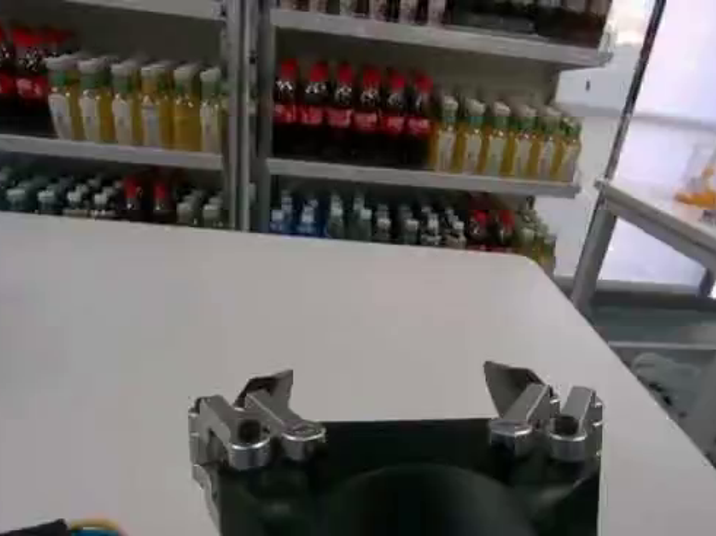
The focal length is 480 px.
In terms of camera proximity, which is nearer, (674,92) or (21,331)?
(21,331)

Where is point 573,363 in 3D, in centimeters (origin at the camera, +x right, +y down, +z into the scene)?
(19.7, 8.7, 42.9)

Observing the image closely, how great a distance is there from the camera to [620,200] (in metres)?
1.102

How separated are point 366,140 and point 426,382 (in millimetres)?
1020

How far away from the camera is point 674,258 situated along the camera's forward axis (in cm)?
215.3

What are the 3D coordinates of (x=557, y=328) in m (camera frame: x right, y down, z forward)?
(0.205, 0.062, 0.484)

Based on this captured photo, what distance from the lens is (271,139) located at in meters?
1.277

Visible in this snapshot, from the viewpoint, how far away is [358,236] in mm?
1367

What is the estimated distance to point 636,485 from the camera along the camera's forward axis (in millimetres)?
303

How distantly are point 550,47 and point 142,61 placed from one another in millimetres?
1063

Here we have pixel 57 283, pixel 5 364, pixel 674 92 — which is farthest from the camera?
pixel 674 92

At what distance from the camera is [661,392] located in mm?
1171

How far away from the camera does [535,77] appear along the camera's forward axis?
1.551m

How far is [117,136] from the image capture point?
1.268 metres

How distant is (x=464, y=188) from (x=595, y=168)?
32.84 inches

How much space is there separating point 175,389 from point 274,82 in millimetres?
1059

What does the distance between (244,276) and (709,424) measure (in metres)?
0.823

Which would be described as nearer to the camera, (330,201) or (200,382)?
(200,382)

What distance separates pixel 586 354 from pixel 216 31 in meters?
1.412

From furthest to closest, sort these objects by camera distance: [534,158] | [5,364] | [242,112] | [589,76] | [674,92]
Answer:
1. [674,92]
2. [589,76]
3. [534,158]
4. [242,112]
5. [5,364]

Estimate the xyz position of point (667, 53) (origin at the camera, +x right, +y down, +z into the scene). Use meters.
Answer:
(1.176, -0.816, 1.779)

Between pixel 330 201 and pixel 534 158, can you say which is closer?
pixel 534 158

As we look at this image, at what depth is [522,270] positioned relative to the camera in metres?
0.617
